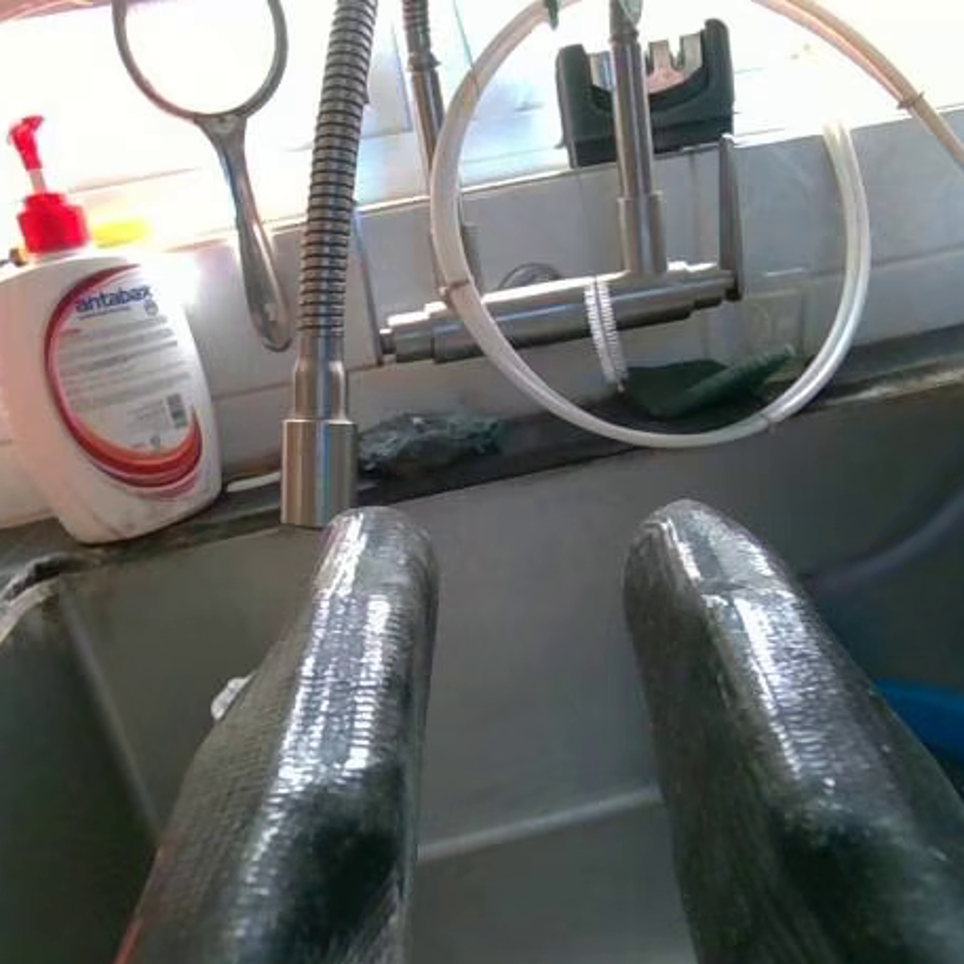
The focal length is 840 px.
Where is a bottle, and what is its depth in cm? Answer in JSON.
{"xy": [100, 380], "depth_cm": 39.0}
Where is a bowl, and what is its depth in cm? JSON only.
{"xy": [962, 728], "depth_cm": 45.4}
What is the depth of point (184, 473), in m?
0.420
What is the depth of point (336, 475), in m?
0.261
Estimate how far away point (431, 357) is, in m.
0.421
